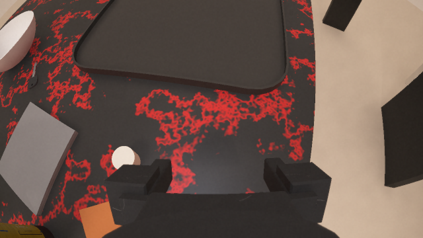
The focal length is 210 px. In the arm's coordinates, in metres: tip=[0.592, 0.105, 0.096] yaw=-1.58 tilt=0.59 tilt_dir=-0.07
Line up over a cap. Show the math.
Cap: pixel (125, 156)
Spot straight below the gripper: (215, 178)
Gap right in the picture ≈ -0.077 m
Gap up in the picture ≈ 0.013 m
Picture right, in the arm's axes = (cos(yaw), sin(yaw)) = (cos(-1.58), sin(-1.58)) = (-0.009, -1.000)
Picture up, in the arm's axes = (-sin(yaw), cos(yaw)) = (1.000, -0.009)
Move = gap right × picture right + gap up × picture up = -0.077 × (-0.009, -1.000) + 0.013 × (1.000, -0.009) = (0.014, 0.077) m
Target = tip + move = (0.592, 0.105) + (0.014, 0.077) = (0.606, 0.182) m
Length of the move = √(0.014² + 0.077²) = 0.078 m
Lined up to begin with (within 0.02 m)? 0.078 ≥ 0.02, so no
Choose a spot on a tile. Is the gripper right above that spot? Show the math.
Tile: pixel (97, 220)
Spot straight below the gripper: (215, 178)
Gap right in the picture ≈ -0.107 m
Gap up in the picture ≈ -0.045 m
Picture right, in the arm's axes = (cos(yaw), sin(yaw)) = (cos(-1.58), sin(-1.58)) = (-0.009, -1.000)
Picture up, in the arm's axes = (-sin(yaw), cos(yaw)) = (1.000, -0.009)
Move = gap right × picture right + gap up × picture up = -0.107 × (-0.009, -1.000) + (-0.045) × (1.000, -0.009) = (-0.044, 0.107) m
Target = tip + move = (0.592, 0.105) + (-0.044, 0.107) = (0.548, 0.212) m
Length of the move = √((-0.044)² + 0.107²) = 0.116 m
Lined up (within 0.02 m)? 0.116 ≥ 0.02, so no
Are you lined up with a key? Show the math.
Key: pixel (33, 78)
Spot straight below the gripper: (215, 178)
Gap right in the picture ≈ -0.262 m
Gap up in the picture ≈ 0.120 m
Picture right, in the arm's axes = (cos(yaw), sin(yaw)) = (cos(-1.58), sin(-1.58)) = (-0.009, -1.000)
Picture up, in the arm's axes = (-sin(yaw), cos(yaw)) = (1.000, -0.009)
Move = gap right × picture right + gap up × picture up = -0.262 × (-0.009, -1.000) + 0.120 × (1.000, -0.009) = (0.122, 0.261) m
Target = tip + move = (0.592, 0.105) + (0.122, 0.261) = (0.714, 0.366) m
Length of the move = √(0.122² + 0.261²) = 0.288 m
Lined up (within 0.02 m)? 0.288 ≥ 0.02, so no
